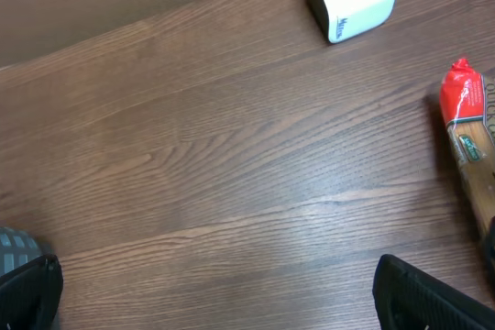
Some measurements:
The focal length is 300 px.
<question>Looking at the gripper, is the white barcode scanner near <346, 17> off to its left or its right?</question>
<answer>Right</answer>
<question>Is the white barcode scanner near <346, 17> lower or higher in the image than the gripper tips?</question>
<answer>Higher</answer>
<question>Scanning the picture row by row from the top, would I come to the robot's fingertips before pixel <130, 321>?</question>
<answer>Yes</answer>
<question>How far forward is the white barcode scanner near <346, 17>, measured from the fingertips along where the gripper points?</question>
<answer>366 mm</answer>
